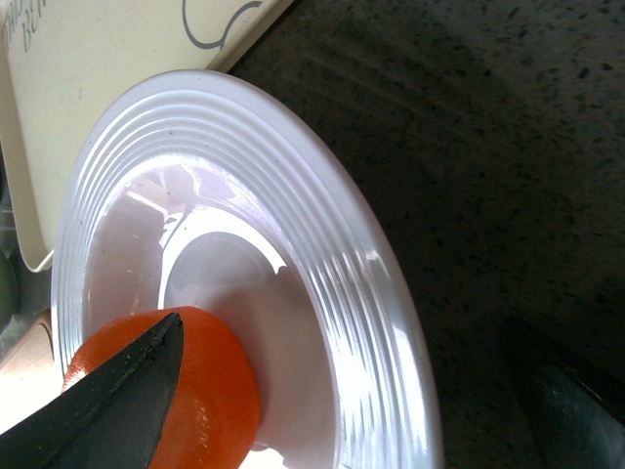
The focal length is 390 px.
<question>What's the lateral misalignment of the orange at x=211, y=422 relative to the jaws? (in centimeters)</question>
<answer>3.9 centimeters to the left.</answer>
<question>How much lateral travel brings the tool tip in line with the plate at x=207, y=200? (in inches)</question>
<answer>1.9 inches to the left.</answer>
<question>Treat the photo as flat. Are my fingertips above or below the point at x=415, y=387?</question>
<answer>Above.</answer>
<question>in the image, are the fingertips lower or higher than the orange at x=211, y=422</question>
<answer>Higher.</answer>
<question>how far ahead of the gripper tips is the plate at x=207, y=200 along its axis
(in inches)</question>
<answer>2.5 inches.</answer>
